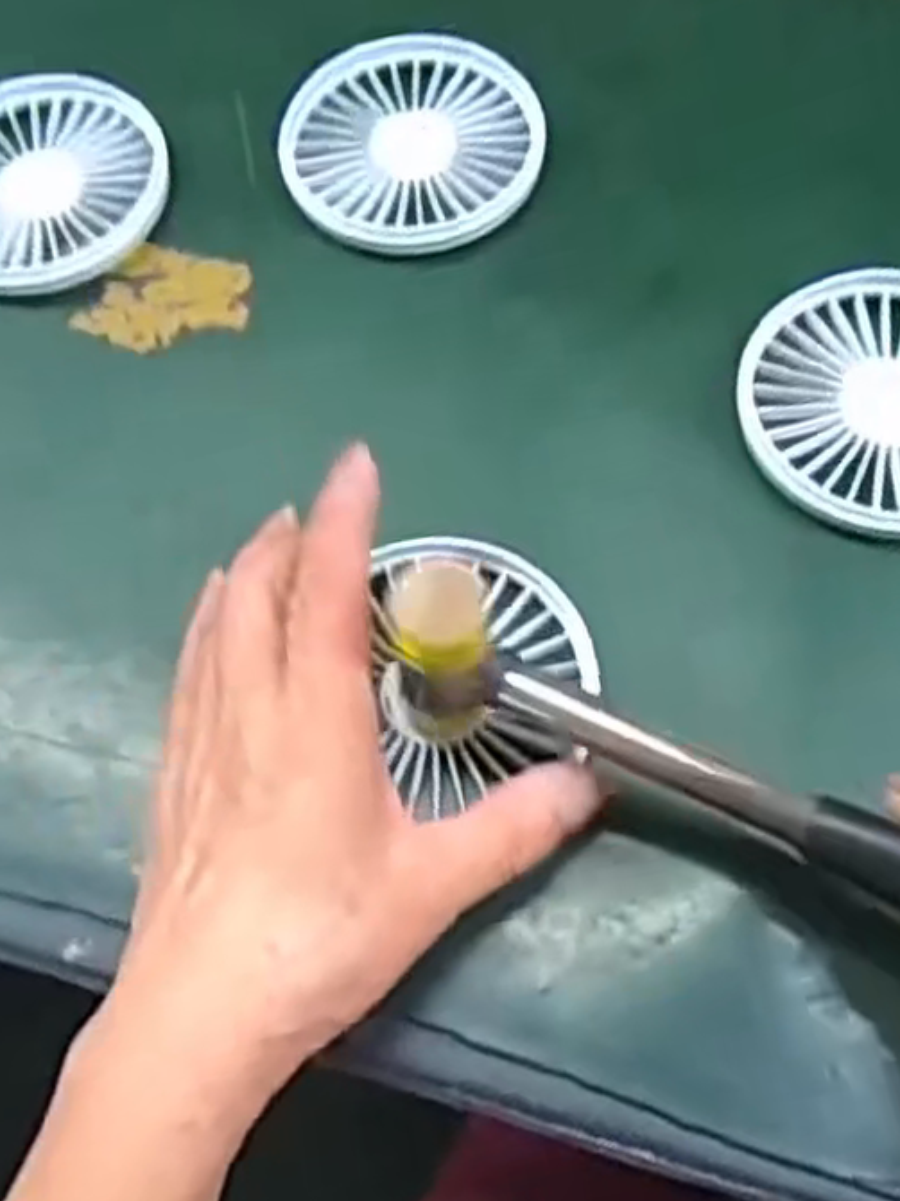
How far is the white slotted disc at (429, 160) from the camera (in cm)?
44.2
